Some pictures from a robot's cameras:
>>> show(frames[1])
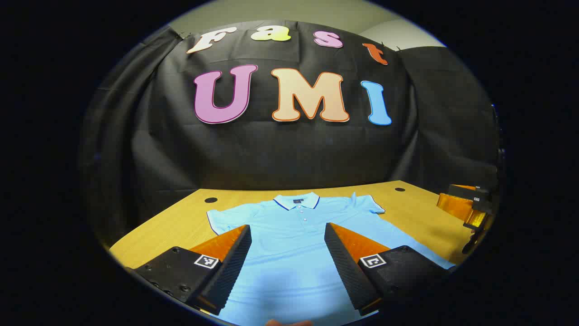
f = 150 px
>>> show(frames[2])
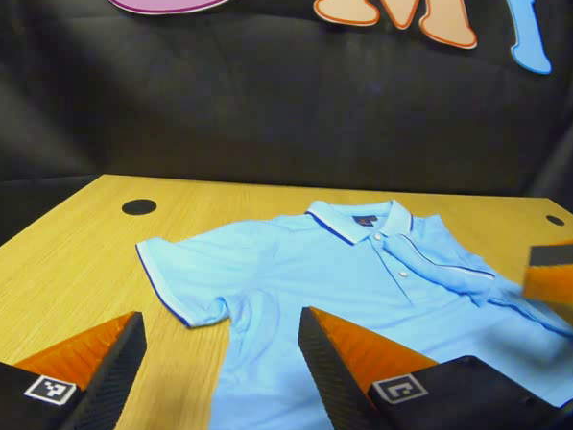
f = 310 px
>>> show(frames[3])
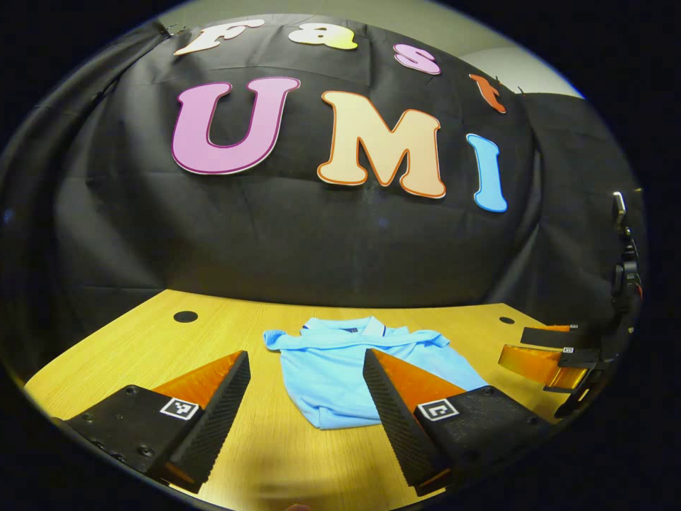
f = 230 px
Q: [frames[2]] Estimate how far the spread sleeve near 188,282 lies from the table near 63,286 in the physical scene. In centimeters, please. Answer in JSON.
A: {"answer_cm": 12.5}
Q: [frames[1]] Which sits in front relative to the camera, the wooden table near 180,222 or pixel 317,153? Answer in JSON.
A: {"answer": "wooden table near 180,222"}
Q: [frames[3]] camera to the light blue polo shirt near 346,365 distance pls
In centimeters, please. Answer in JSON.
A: {"answer_cm": 31.7}
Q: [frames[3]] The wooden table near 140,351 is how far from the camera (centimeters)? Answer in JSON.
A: {"answer_cm": 21.6}
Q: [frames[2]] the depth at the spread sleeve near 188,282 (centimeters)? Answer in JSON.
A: {"answer_cm": 27.1}
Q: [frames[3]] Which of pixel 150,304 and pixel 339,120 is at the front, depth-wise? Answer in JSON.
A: {"answer": "pixel 150,304"}
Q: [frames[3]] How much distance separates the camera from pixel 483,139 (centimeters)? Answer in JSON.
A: {"answer_cm": 53.2}
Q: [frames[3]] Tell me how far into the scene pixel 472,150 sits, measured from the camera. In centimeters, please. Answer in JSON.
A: {"answer_cm": 53.1}
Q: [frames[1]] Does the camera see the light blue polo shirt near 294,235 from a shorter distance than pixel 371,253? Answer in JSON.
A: {"answer": false}
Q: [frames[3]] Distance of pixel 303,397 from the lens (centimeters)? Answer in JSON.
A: {"answer_cm": 22.9}
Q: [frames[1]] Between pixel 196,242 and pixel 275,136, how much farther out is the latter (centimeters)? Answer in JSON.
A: {"answer_cm": 33.8}
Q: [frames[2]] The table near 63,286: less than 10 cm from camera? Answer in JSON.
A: {"answer": false}
